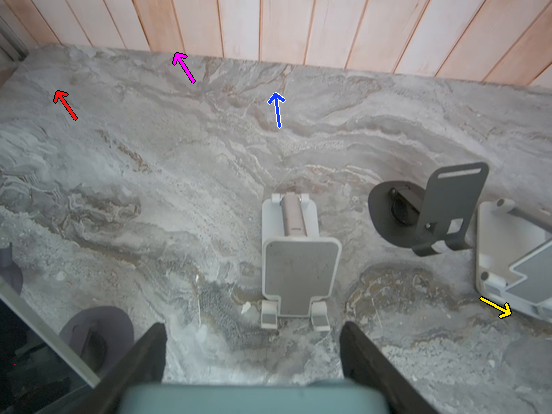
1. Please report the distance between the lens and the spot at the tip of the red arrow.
0.353 m
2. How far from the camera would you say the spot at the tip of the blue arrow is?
0.372 m
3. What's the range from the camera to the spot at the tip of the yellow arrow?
0.266 m
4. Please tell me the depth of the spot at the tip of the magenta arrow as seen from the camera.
0.400 m
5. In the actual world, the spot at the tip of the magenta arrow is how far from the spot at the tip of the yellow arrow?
0.568 m
